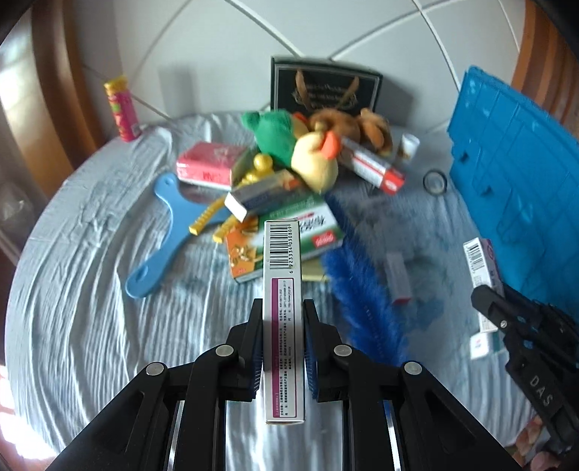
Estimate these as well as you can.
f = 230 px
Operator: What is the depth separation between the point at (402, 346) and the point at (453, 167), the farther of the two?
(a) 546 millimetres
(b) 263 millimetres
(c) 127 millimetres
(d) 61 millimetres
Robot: b
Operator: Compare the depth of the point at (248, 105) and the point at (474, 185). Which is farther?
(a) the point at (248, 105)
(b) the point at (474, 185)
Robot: a
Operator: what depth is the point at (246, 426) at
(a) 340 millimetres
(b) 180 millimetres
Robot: b
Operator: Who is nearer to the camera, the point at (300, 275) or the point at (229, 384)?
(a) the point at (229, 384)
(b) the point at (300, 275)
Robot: a
